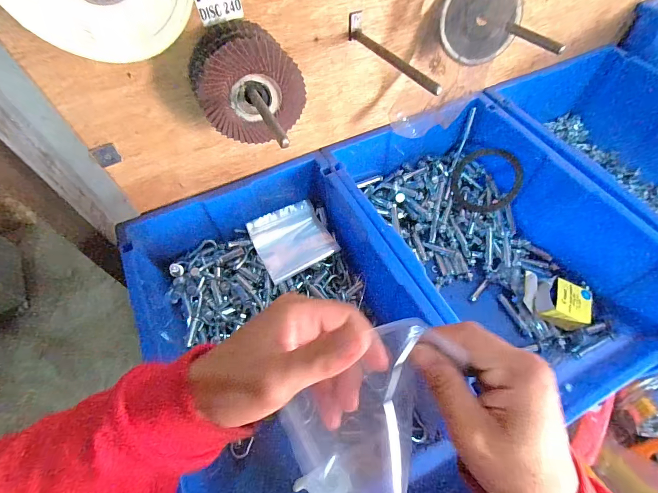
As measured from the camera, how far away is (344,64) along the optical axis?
1.339 feet

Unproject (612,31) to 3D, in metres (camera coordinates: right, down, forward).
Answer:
(0.499, -0.378, 0.584)

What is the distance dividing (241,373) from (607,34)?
803mm

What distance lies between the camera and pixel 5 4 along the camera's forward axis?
16.3 cm

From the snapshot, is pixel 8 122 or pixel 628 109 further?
pixel 628 109

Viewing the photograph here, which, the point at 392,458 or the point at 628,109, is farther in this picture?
the point at 628,109

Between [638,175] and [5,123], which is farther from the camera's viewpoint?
[638,175]

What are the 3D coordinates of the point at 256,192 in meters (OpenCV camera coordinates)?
(-0.107, -0.080, 0.494)

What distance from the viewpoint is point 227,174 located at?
455mm

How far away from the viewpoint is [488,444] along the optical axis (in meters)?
0.192

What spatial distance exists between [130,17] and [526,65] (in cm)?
59.0

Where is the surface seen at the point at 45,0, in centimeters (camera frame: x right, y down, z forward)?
(-14.5, -12.6, 17.0)

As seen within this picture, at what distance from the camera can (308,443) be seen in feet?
0.771

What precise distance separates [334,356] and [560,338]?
1.472ft

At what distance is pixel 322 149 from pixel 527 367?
388 mm

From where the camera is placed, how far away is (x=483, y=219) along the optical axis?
22.26 inches

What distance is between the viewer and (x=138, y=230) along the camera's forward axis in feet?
1.400

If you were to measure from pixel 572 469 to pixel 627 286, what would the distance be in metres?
0.369

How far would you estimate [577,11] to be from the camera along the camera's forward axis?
20.12 inches

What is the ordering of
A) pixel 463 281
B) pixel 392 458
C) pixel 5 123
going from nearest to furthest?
pixel 392 458 → pixel 5 123 → pixel 463 281

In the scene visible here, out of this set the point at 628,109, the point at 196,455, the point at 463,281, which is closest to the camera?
the point at 196,455

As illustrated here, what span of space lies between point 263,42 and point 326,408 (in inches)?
11.92

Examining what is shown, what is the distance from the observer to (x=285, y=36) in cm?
35.4
